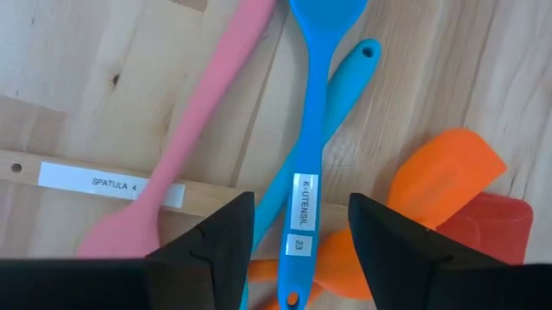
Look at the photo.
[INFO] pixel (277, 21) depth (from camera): 6.1 inches
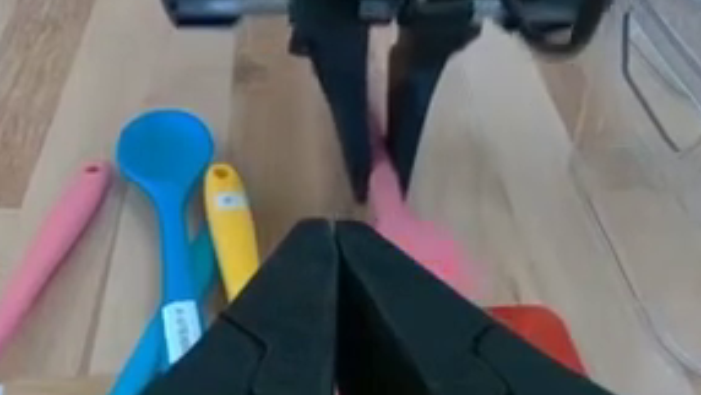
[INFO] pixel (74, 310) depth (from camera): 11.7 inches
